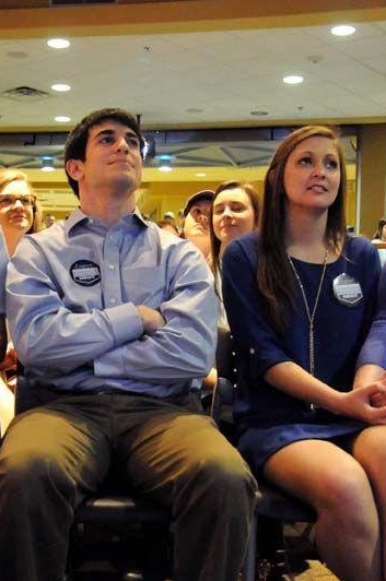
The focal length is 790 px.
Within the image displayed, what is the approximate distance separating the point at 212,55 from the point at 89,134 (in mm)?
5601

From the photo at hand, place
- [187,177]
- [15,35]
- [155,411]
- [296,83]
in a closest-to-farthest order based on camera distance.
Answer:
[155,411] → [15,35] → [296,83] → [187,177]

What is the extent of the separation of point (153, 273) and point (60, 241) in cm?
27

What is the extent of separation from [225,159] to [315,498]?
1064 centimetres

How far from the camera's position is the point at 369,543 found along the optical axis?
1776 millimetres

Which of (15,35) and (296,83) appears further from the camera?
(296,83)

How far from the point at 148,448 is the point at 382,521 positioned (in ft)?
1.86

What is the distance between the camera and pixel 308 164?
2234 millimetres

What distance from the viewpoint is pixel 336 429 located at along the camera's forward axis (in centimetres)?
200

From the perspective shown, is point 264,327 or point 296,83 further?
point 296,83

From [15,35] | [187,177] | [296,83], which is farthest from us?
[187,177]

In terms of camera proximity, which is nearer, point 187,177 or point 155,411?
point 155,411

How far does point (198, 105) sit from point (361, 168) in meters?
2.43

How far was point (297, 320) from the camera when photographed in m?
2.15

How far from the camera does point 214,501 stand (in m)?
1.67

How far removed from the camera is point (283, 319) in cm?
213

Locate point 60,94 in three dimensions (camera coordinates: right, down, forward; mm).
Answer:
(-1481, -2178, 9042)

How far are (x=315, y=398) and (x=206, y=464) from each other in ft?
1.37

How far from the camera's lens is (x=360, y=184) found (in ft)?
35.1

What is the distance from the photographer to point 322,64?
7861 mm

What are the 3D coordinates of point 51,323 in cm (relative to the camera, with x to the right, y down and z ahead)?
(-35, 8, 195)

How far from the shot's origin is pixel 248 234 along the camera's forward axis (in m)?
2.32

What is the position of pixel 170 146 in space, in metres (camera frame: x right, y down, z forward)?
(-0.32, -1.96, 11.08)
